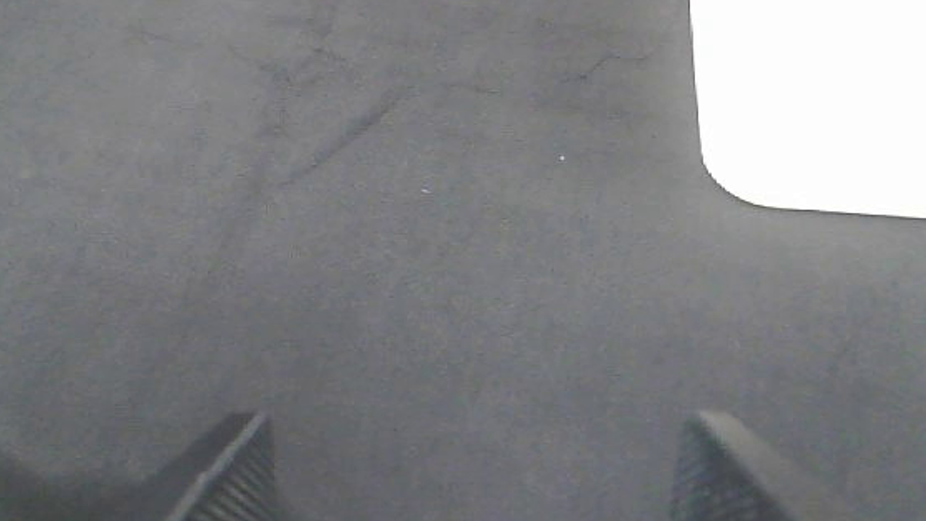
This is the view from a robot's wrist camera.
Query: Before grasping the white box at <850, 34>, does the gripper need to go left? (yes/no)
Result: No.
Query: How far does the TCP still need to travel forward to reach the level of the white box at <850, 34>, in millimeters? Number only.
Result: 377
